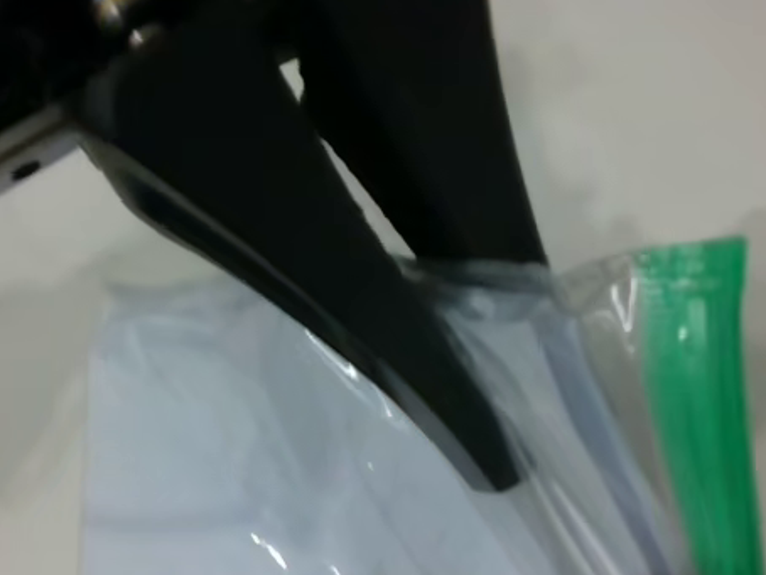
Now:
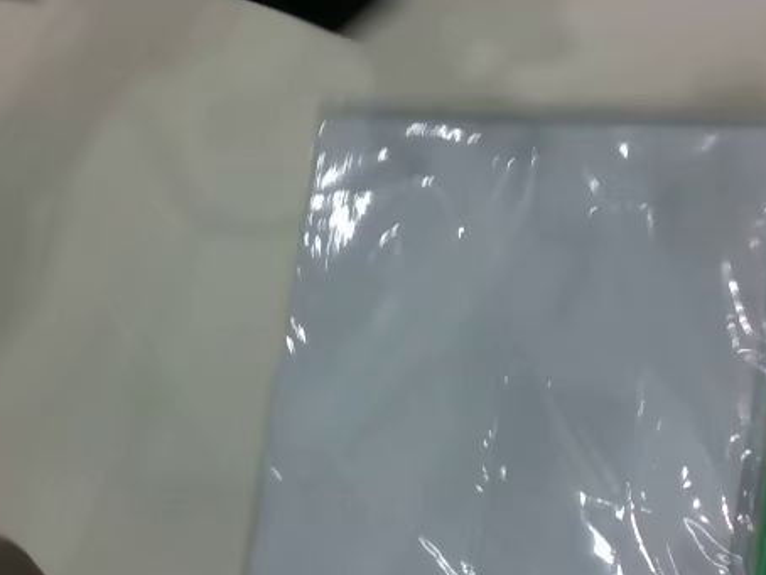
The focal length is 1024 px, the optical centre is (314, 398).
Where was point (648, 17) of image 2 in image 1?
out of view
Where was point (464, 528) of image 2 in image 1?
out of view
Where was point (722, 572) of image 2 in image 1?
out of view
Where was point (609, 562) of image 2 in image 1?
out of view
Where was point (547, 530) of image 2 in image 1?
out of view
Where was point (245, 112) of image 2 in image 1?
hidden
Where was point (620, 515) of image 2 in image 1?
out of view
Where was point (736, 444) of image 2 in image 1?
out of view
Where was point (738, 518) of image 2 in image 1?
out of view
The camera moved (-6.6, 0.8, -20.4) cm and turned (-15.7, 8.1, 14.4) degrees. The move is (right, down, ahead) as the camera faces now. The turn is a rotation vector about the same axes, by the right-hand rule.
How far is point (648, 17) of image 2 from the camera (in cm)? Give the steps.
In image 1: out of view, so can't triangulate
Estimated depth ≈ 44.8 cm
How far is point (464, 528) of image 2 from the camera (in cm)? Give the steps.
In image 1: out of view, so can't triangulate
Estimated depth ≈ 47.4 cm
